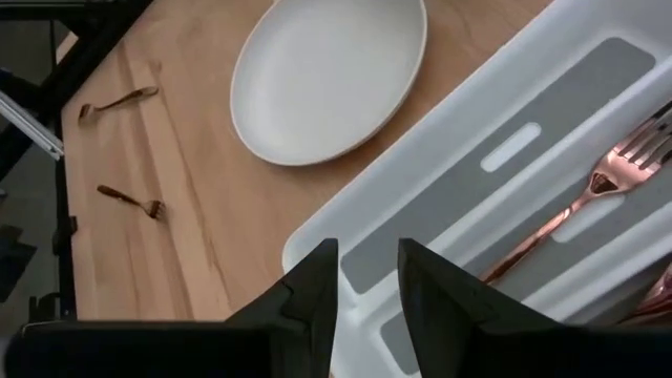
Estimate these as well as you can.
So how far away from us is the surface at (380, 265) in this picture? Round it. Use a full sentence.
Along the camera's viewing axis, the surface at (380, 265) is 0.24 m out.
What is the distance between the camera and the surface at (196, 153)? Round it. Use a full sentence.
The camera sees the surface at (196, 153) at a depth of 0.38 m.
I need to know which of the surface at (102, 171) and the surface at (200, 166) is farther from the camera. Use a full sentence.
When the surface at (102, 171) and the surface at (200, 166) are compared by camera distance, the farther is the surface at (102, 171).
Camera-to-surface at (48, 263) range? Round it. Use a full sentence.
The distance from the camera to the surface at (48, 263) is 0.48 m.
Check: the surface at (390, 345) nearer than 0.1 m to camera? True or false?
false
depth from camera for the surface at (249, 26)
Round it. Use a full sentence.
The surface at (249, 26) appears at a camera distance of 0.40 m.
